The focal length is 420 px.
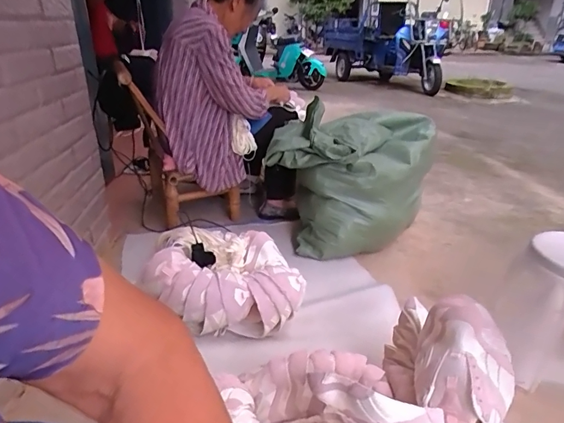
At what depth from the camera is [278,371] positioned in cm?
76.3

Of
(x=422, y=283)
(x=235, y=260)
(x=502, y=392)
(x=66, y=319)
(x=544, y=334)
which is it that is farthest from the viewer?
(x=422, y=283)

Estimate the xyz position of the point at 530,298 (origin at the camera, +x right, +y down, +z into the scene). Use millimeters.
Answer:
(570, 199, 967)

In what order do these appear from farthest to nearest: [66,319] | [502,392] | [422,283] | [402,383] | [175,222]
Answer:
[175,222]
[422,283]
[402,383]
[502,392]
[66,319]

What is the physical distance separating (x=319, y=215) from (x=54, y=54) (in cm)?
88.6

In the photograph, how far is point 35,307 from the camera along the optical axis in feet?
0.679

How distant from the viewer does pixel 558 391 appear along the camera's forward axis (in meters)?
0.957

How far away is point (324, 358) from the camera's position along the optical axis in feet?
2.632

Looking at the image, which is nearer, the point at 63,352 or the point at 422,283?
the point at 63,352

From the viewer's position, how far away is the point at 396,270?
1435 millimetres

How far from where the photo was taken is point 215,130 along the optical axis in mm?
1481

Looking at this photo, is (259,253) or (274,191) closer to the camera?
(259,253)

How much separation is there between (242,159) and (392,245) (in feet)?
2.131

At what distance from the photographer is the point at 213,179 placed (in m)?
1.538

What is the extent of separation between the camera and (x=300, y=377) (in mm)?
763

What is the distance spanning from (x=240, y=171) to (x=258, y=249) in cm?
44.8

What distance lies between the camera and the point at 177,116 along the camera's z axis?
56.48 inches

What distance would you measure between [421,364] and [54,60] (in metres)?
1.080

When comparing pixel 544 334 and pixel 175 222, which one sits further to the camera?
pixel 175 222

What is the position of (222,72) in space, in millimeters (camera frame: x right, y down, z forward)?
(-194, -456, 1382)

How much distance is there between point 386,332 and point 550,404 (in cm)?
40.6

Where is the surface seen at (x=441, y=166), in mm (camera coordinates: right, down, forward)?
(1030, -288, 2725)

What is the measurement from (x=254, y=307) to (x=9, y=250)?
88.6cm
